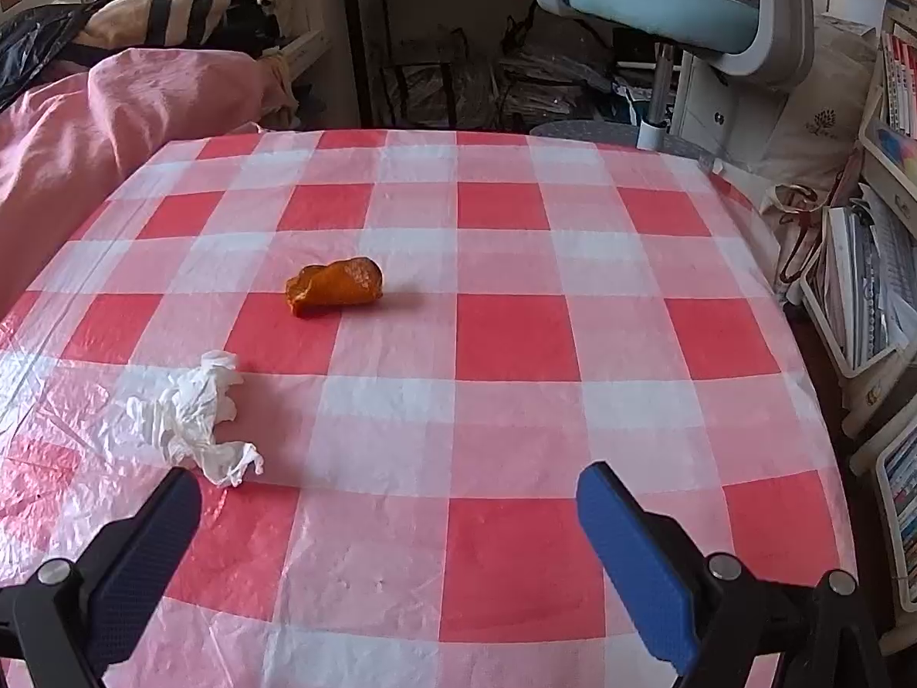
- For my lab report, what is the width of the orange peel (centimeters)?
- ~2.3 centimetres
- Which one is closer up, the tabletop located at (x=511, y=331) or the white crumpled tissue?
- the white crumpled tissue
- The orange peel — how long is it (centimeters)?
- ~4.9 centimetres
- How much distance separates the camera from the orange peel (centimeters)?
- ~22.4 centimetres
